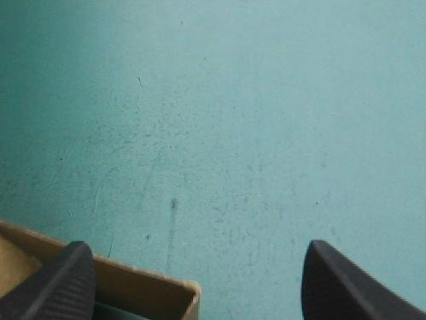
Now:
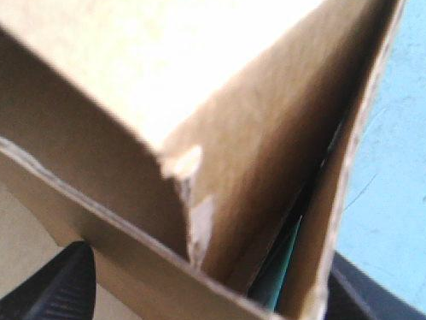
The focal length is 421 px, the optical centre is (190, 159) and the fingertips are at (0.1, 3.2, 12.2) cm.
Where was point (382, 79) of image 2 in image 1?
[90, 163]
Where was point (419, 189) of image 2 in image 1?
[142, 232]
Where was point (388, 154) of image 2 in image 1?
[115, 218]
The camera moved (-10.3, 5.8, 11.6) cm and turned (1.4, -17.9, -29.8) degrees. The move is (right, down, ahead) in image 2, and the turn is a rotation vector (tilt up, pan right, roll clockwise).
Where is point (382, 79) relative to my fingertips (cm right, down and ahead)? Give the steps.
Match in image 1: (90, 163)
Lens distortion: small
Without the rotation = (90, 163) rotated by (-1.4, 17.9, 29.8) degrees = (226, 157)
Parallax in x = 226 − 382 = -156 px
Pixels from centre = 226 − 190 = 36 px
Depth = (focal length × move right − pixels from centre × move ahead) / parallax = (421 × (-10.3) − 36 × 11.6) / (-156) = (-4336.3 − 417.6) / (-156) = -4753.9 / (-156) = 30.5 cm
Right of the camera ≈ 13.7 cm
Down from the camera ≈ -5.8 cm
From the fingertips = (right, down, depth) − fingertips = (13.7, -5.8, 30.5) − (0.1, 3.2, 12.2) = (13.6, -9.0, 18.3) cm
Between the fingers? no
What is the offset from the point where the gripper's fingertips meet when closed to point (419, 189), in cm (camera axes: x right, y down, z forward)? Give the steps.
Match in image 1: (142, 232)
Lens distortion: small
Without the rotation = (142, 232) rotated by (-1.4, 17.9, 29.8) degrees = (236, 242)
Parallax in x = 236 − 419 = -183 px
Pixels from centre = 236 − 190 = 46 px
Depth = (focal length × move right − pixels from centre × move ahead) / parallax = (421 × (-10.3) − 46 × 11.6) / (-183) = (-4336.3 − 533.6) / (-183) = -4869.9 / (-183) = 26.6 cm
Right of the camera ≈ 14.3 cm
Down from the camera ≈ 1.9 cm
From the fingertips = (right, down, depth) − fingertips = (14.3, 1.9, 26.6) − (0.1, 3.2, 12.2) = (14.2, -1.3, 14.4) cm
Between the fingers? no
